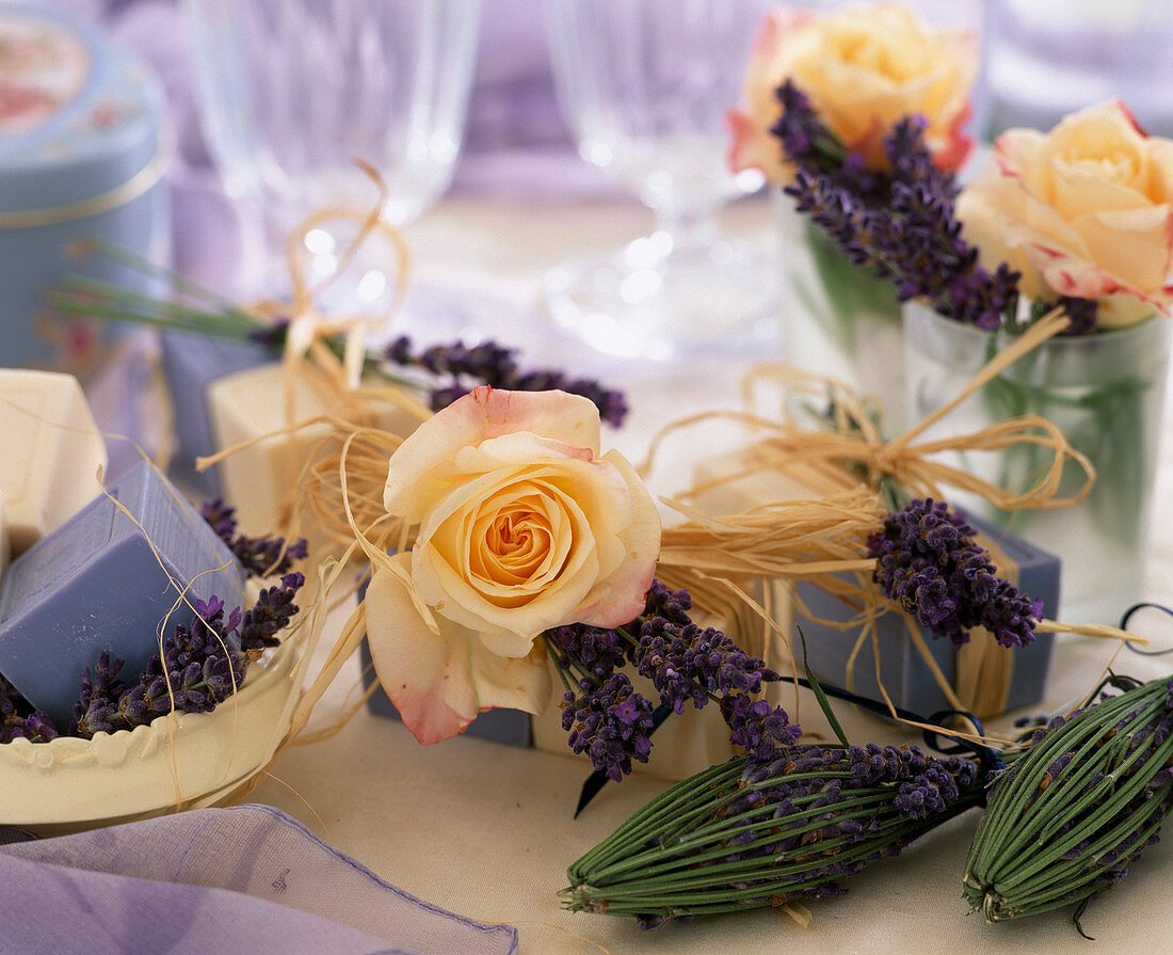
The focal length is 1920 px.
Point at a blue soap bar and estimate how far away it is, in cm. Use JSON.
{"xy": [905, 653], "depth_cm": 49.8}
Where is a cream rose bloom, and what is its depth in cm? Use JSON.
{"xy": [502, 553], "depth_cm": 45.4}
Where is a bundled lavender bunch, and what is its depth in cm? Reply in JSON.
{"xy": [771, 832], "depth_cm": 43.3}
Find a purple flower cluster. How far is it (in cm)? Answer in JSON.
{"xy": [900, 219], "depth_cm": 54.3}
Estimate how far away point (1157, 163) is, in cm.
51.5
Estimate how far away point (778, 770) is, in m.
0.44
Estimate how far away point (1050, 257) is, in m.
0.51
